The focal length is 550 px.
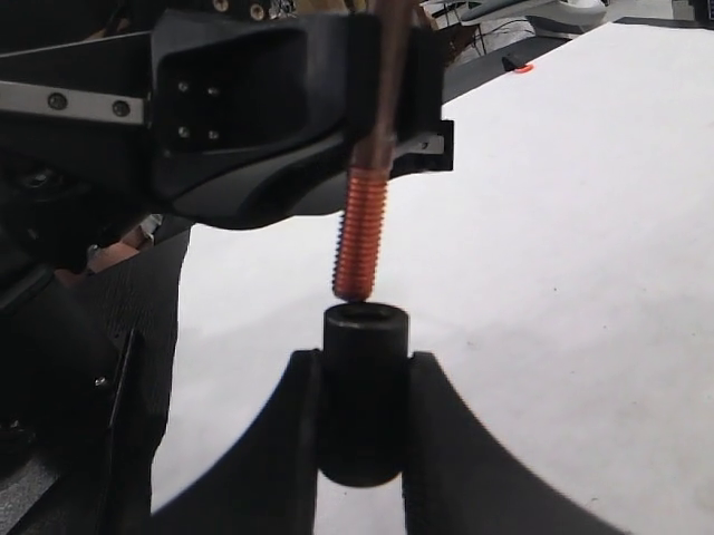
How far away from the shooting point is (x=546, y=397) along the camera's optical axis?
0.28m

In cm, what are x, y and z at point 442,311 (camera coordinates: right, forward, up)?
(5.7, 36.1, -4.5)

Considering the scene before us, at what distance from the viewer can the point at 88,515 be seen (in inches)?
12.97

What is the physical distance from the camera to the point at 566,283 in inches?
13.41

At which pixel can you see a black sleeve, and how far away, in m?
(365, 414), 0.107 m

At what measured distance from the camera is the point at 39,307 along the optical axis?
41.4 cm

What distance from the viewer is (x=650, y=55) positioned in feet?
1.91

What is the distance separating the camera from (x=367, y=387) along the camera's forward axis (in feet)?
0.35

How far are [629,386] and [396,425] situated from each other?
20.1 centimetres

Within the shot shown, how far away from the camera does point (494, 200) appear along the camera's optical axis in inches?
17.99

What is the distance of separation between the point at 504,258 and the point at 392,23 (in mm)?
296

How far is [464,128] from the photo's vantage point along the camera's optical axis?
609 mm

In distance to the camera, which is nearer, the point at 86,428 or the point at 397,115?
the point at 397,115

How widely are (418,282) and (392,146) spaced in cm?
29.1

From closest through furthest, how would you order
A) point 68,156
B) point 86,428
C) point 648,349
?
point 68,156, point 648,349, point 86,428

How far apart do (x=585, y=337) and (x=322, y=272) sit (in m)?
0.23

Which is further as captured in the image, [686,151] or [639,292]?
[686,151]

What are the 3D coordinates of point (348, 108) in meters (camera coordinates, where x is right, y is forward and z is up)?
(-0.001, 0.112, 0.028)
